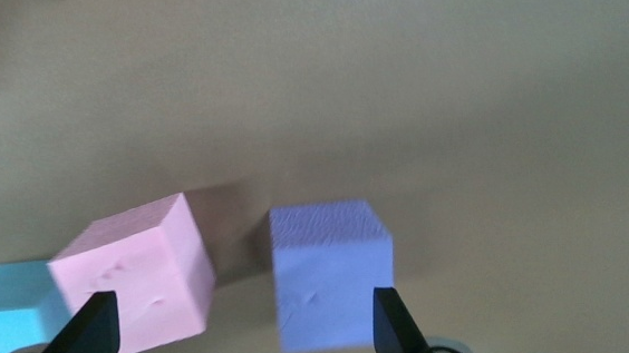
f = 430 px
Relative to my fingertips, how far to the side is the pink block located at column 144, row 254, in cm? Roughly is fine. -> Estimate: 5 centimeters to the left.
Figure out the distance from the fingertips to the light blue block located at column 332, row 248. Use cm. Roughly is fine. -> Something like 7 centimeters.
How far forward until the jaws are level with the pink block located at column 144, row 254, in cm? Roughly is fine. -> Roughly 5 centimeters ahead of the tips.
